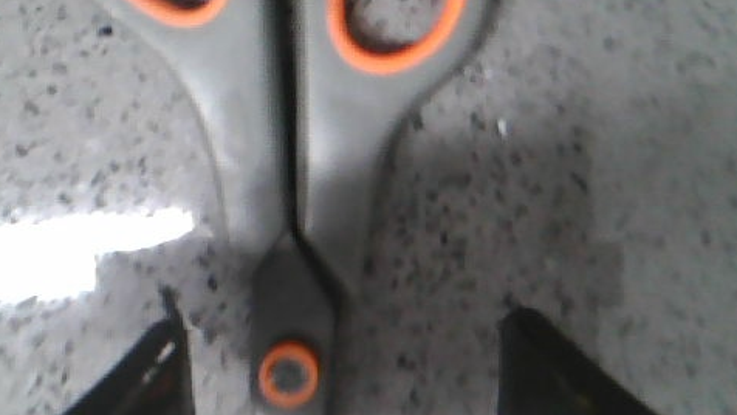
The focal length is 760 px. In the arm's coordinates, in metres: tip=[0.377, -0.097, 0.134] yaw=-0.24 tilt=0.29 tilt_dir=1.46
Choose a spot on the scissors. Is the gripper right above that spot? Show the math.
Scissors: pixel (299, 157)
Going straight down, the gripper lands at: (353, 322)
Gap right in the image ≈ -0.009 m
Gap up in the image ≈ 0.032 m
Image right, in the arm's axes = (cos(yaw), sin(yaw)) = (cos(-0.24), sin(-0.24)) = (0.971, -0.238)
Image up, in the arm's axes = (-sin(yaw), cos(yaw)) = (0.238, 0.971)
Move = gap right · image right + gap up · image up = -0.009 · (0.971, -0.238) + 0.032 · (0.238, 0.971) = (-0.001, 0.033) m
Target = tip + move = (0.377, -0.097) + (-0.001, 0.033) = (0.376, -0.064) m
Length of the move = √((-0.001)² + 0.033²) = 0.033 m
Lined up (within 0.02 m)? 0.033 ≥ 0.02, so no
